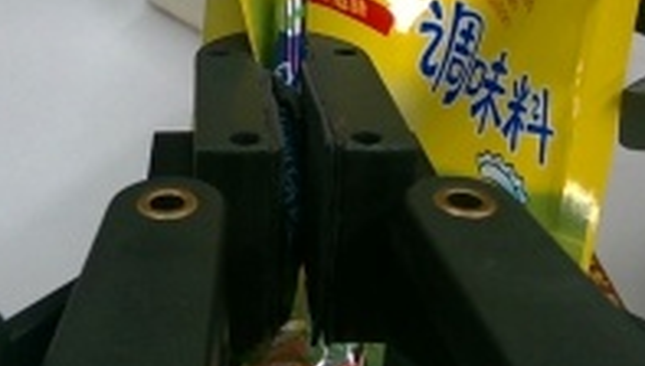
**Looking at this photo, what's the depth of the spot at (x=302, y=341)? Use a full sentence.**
From the lens, the spot at (x=302, y=341) is about 9.8 cm away.

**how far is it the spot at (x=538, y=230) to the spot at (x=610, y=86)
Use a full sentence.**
The straight-line distance between the spot at (x=538, y=230) and the spot at (x=610, y=86) is 10.5 cm.

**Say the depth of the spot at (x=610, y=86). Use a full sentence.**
The spot at (x=610, y=86) is at a depth of 16.9 cm.

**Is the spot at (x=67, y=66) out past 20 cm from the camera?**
yes

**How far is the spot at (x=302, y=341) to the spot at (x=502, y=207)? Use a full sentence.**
The spot at (x=502, y=207) lies at a distance from the spot at (x=302, y=341) of about 3.4 cm.

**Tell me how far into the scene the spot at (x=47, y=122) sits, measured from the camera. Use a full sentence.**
The camera's distance to the spot at (x=47, y=122) comes out to 34.4 cm.

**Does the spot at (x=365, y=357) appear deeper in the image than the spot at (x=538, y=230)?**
yes

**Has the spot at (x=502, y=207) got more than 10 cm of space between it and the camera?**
no

